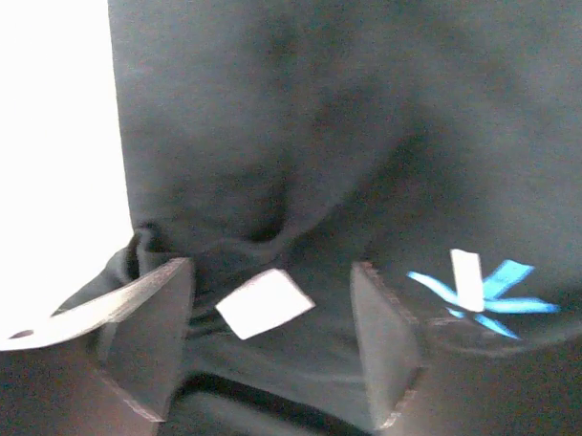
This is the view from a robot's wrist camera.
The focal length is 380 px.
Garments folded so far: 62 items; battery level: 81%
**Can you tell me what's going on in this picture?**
A gripper's two jaws are over a rumpled dark cloth, which has white tag-like patches and some blue strips on it, with a bright white area at the left.

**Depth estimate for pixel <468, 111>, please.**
approx. 11.9cm

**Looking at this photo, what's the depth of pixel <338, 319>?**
approx. 17.6cm

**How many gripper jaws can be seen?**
Two

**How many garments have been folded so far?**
62 items

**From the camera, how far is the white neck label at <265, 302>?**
approx. 18.1cm

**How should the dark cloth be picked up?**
Pinch a fold and lift gently.

